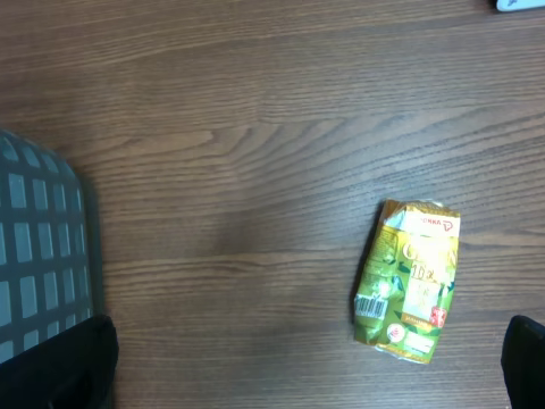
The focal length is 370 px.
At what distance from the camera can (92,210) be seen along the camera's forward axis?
0.39m

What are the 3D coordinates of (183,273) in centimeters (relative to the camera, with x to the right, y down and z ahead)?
(-8.6, 6.7, 36.9)

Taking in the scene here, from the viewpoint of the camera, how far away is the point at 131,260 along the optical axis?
1.237 ft

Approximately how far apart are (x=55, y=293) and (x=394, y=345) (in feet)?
0.87

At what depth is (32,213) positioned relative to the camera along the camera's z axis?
0.894ft

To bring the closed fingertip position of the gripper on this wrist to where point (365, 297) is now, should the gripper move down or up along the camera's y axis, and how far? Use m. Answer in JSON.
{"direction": "down", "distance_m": 0.047}

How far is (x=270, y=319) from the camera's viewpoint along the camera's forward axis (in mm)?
354

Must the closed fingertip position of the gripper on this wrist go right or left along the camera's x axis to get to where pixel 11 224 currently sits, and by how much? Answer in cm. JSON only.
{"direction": "left", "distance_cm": 17.5}

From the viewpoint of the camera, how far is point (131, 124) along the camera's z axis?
0.39 m

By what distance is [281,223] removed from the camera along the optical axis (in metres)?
0.36

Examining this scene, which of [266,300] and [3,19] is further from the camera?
[3,19]

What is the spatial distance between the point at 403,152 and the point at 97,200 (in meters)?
0.31

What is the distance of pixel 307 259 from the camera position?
0.35 metres

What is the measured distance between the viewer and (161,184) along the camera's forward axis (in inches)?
14.84

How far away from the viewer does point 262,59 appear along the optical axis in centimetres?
36.9

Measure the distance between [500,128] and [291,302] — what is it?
0.26 meters

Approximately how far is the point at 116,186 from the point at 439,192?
318mm

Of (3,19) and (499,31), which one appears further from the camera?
(3,19)

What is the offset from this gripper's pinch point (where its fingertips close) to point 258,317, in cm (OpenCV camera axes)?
(-2.0, 7.4, 26.1)

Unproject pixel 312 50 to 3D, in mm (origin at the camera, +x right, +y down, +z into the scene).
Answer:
(40, -152, 363)

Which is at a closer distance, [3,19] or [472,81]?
[472,81]

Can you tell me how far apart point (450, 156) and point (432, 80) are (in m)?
0.08

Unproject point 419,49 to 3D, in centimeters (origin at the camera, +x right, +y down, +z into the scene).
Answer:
(14.3, -15.1, 34.8)

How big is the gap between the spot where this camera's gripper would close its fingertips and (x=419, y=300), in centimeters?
23.8

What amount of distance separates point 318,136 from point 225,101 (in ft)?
0.33
